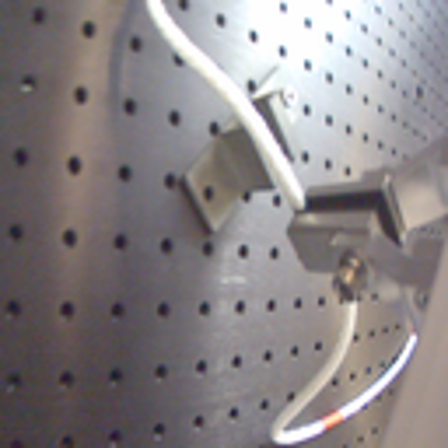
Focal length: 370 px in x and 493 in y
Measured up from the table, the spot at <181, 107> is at 0.000 m.
